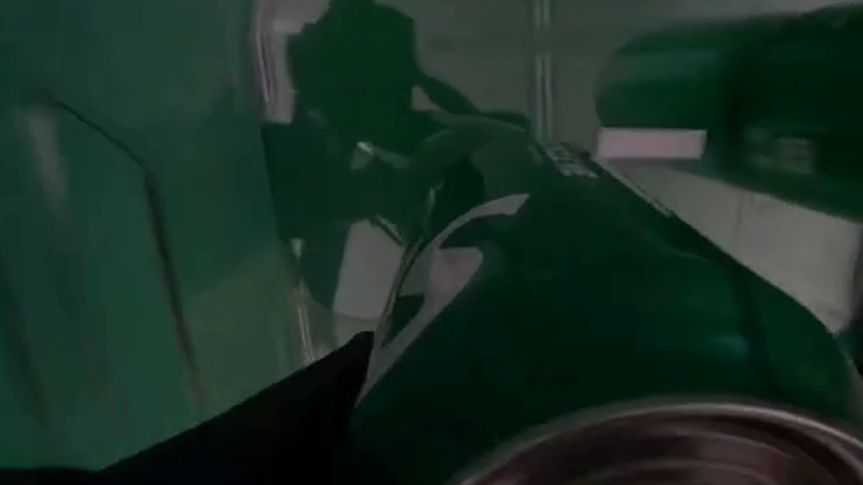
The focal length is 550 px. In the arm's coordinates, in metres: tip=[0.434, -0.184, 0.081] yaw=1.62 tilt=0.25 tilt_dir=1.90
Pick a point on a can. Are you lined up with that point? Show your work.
Can: pixel (768, 482)
Spot straight below the gripper: (476, 247)
Error right in the picture ≈ 0.017 m
Error up in the picture ≈ -0.002 m
Picture right, in the arm's axes = (cos(yaw), sin(yaw)) = (cos(1.62), sin(1.62)) = (-0.049, 0.999)
Picture up, in the arm's axes = (-sin(yaw), cos(yaw)) = (-0.999, -0.049)
Move = error right · picture right + error up · picture up = 0.017 · (-0.049, 0.999) + (-0.002) · (-0.999, -0.049) = (0.001, 0.017) m
Target = tip + move = (0.434, -0.184) + (0.001, 0.017) = (0.435, -0.167) m
Distance to move = √(0.001² + 0.017²) = 0.017 m
Lined up (within 0.02 m)? 0.017 < 0.02, so yes
